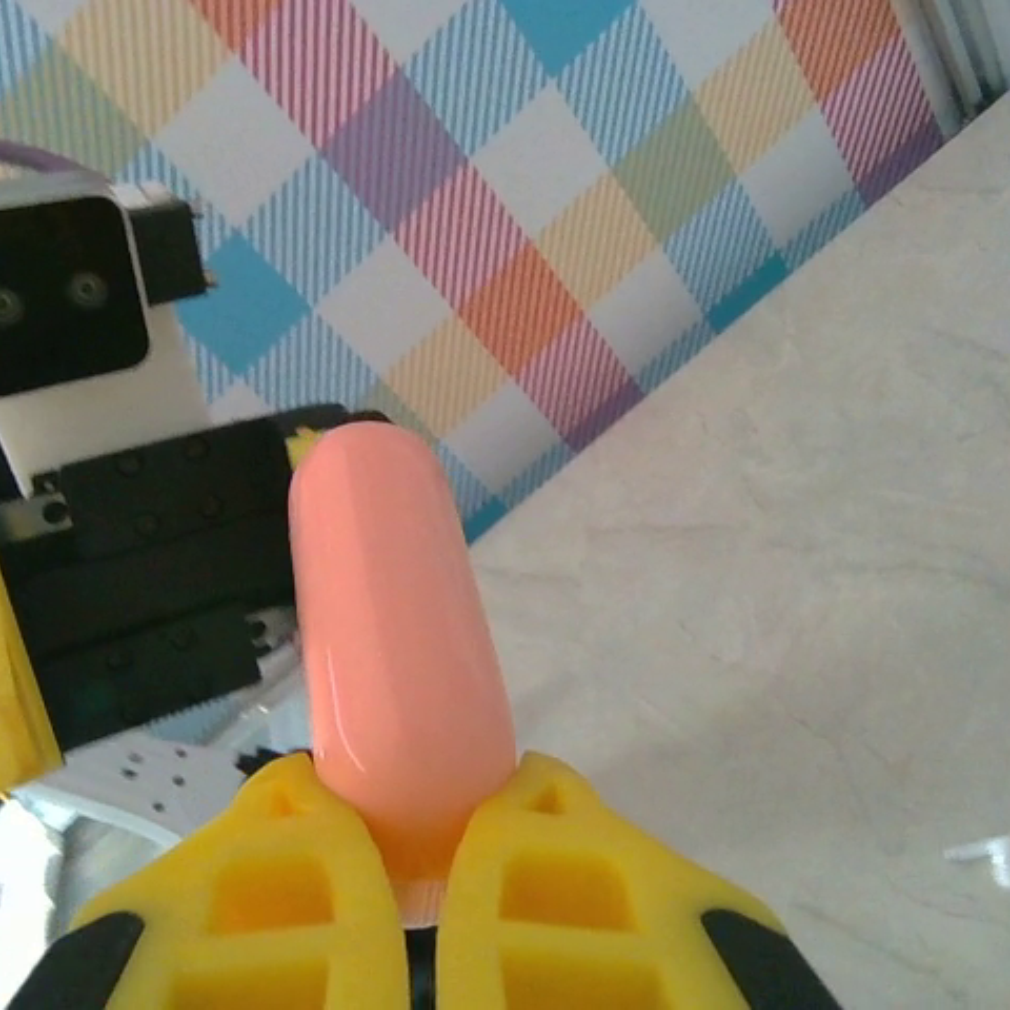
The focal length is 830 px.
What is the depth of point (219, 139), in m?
0.618
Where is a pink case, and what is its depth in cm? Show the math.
Position in the image: (394, 611)
Edges: (307, 693), (493, 647)
Apparent size = √((493 - 307)² + (693 - 647)²) = 192 px
Actual size ≈ 2.0 cm
Depth = focal length · actual size / apparent size = 830 · 2.0 / 192 = 8.6 cm
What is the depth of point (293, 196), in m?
0.648
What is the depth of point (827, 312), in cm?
65.1
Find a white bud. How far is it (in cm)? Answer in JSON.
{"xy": [1004, 859], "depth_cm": 35.1}
